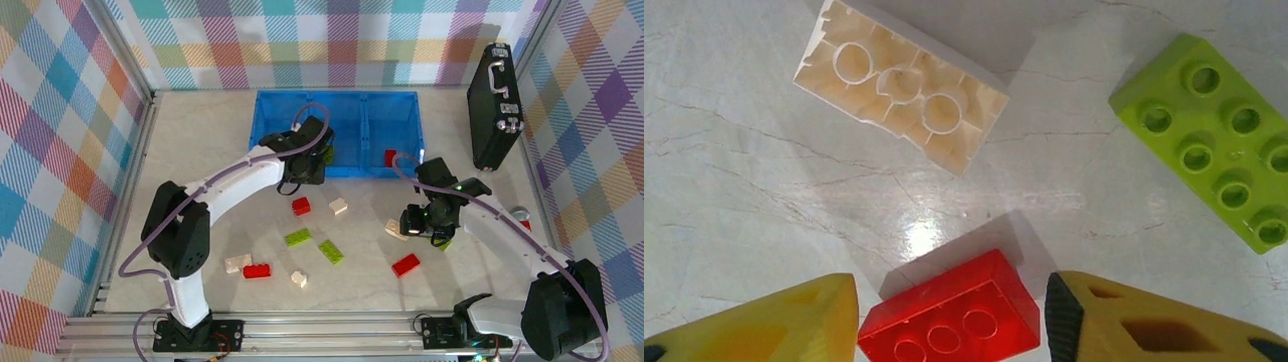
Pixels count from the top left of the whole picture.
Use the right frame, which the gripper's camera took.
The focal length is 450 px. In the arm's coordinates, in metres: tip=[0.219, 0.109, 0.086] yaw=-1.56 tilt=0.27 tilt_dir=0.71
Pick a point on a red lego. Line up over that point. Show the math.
Red lego: pixel (950, 332)
Spot straight below the gripper: (988, 169)
Offset right in the picture ≈ -0.012 m
Offset up in the picture ≈ -0.057 m
Picture right, in the arm's axes = (cos(yaw), sin(yaw)) = (cos(-1.56), sin(-1.56)) = (0.011, -1.000)
Picture up, in the arm's axes = (-sin(yaw), cos(yaw)) = (1.000, 0.011)
Move = offset right × picture right + offset up × picture up = -0.012 × (0.011, -1.000) + (-0.057) × (1.000, 0.011) = (-0.057, 0.011) m
Goal = tip + move = (0.219, 0.109) + (-0.057, 0.011) = (0.162, 0.120) m
Distance to move = √((-0.057)² + 0.011²) = 0.058 m
Lined up already (within 0.02 m)? 0.058 ≥ 0.02, so no
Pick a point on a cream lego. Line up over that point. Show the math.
Cream lego: pixel (899, 86)
Spot straight below the gripper: (988, 169)
Offset right in the picture ≈ -0.028 m
Offset up in the picture ≈ 0.034 m
Picture right, in the arm's axes = (cos(yaw), sin(yaw)) = (cos(-1.56), sin(-1.56)) = (0.011, -1.000)
Picture up, in the arm's axes = (-sin(yaw), cos(yaw)) = (1.000, 0.011)
Move = offset right × picture right + offset up × picture up = -0.028 × (0.011, -1.000) + 0.034 × (1.000, 0.011) = (0.034, 0.028) m
Goal = tip + move = (0.219, 0.109) + (0.034, 0.028) = (0.253, 0.137) m
Distance to move = √(0.034² + 0.028²) = 0.044 m
Lined up already (within 0.02 m)? 0.044 ≥ 0.02, so no
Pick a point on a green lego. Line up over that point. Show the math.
Green lego: pixel (1219, 137)
Spot straight below the gripper: (988, 169)
Offset right in the picture ≈ 0.068 m
Offset up in the picture ≈ 0.021 m
Picture right, in the arm's axes = (cos(yaw), sin(yaw)) = (cos(-1.56), sin(-1.56)) = (0.011, -1.000)
Picture up, in the arm's axes = (-sin(yaw), cos(yaw)) = (1.000, 0.011)
Move = offset right × picture right + offset up × picture up = 0.068 × (0.011, -1.000) + 0.021 × (1.000, 0.011) = (0.022, -0.068) m
Goal = tip + move = (0.219, 0.109) + (0.022, -0.068) = (0.241, 0.041) m
Distance to move = √(0.022² + (-0.068)²) = 0.071 m
Lined up already (within 0.02 m)? 0.071 ≥ 0.02, so no
